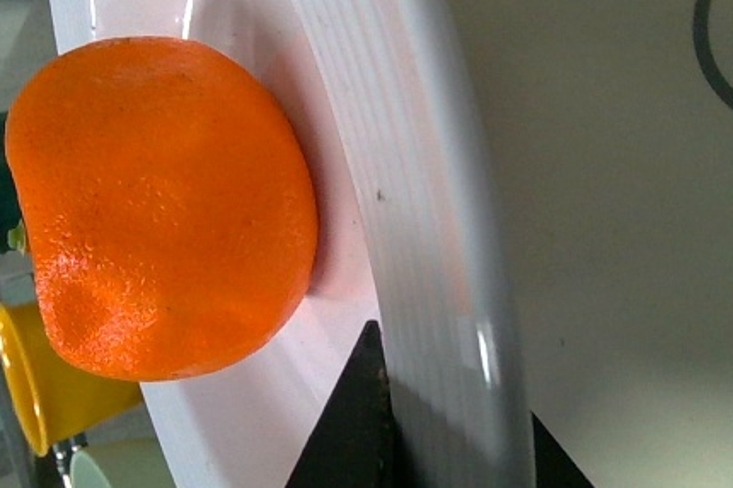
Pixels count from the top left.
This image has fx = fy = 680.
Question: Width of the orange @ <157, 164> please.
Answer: About 2.2 inches.

